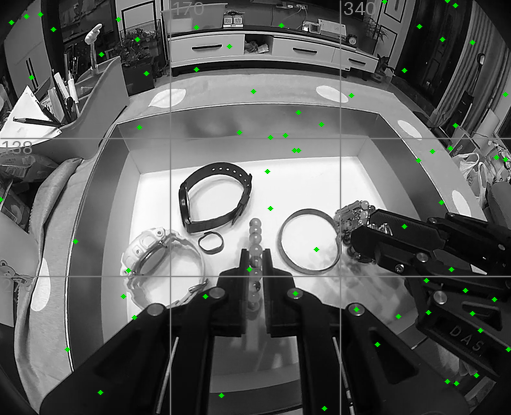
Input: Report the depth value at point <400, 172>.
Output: approximately 0.164 meters
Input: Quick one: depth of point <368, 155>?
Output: approximately 0.210 meters
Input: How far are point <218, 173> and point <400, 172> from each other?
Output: approximately 0.185 meters
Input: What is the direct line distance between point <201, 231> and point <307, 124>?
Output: approximately 0.140 meters
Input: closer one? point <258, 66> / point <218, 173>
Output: point <218, 173>
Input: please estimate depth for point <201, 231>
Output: approximately 0.155 meters
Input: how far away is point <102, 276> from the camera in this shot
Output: approximately 0.102 meters
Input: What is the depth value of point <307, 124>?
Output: approximately 0.182 meters
